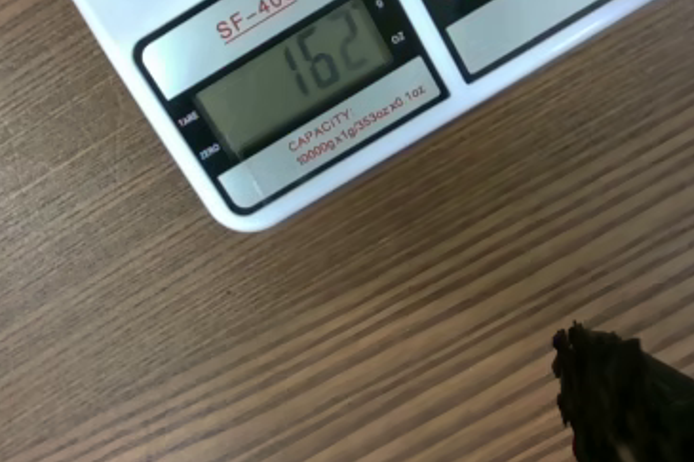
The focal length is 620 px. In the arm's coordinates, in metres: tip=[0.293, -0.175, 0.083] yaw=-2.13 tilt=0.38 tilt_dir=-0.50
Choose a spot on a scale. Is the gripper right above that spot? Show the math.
Scale: at (322, 2)
Going straight down, the gripper lands at: (292, 227)
Offset right in the picture: about 0.008 m
Offset up in the picture: about 0.065 m
Picture right, in the arm's axes = (cos(yaw), sin(yaw)) = (cos(-2.13), sin(-2.13)) = (-0.531, -0.848)
Picture up, in the arm's axes = (-sin(yaw), cos(yaw)) = (0.848, -0.531)
Move = offset right * picture right + offset up * picture up = 0.008 * (-0.531, -0.848) + 0.065 * (0.848, -0.531) = (0.051, -0.041) m
Goal = tip + move = (0.293, -0.175) + (0.051, -0.041) = (0.344, -0.216) m
Length of the move = sqrt(0.051^2 + (-0.041)^2) = 0.065 m
Lined up (within 0.02 m)? 0.065 >= 0.02, so no
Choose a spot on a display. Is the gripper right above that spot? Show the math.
Display: at (284, 84)
Going straight down, the gripper lands at: (292, 227)
Offset right in the picture: about -0.002 m
Offset up in the picture: about 0.043 m
Picture right, in the arm's axes = (cos(yaw), sin(yaw)) = (cos(-2.13), sin(-2.13)) = (-0.531, -0.848)
Picture up, in the arm's axes = (-sin(yaw), cos(yaw)) = (0.848, -0.531)
Move = offset right * picture right + offset up * picture up = -0.002 * (-0.531, -0.848) + 0.043 * (0.848, -0.531) = (0.038, -0.021) m
Goal = tip + move = (0.293, -0.175) + (0.038, -0.021) = (0.331, -0.196) m
Length of the move = sqrt(0.038^2 + (-0.021)^2) = 0.043 m
Lined up (within 0.02 m)? 0.043 >= 0.02, so no
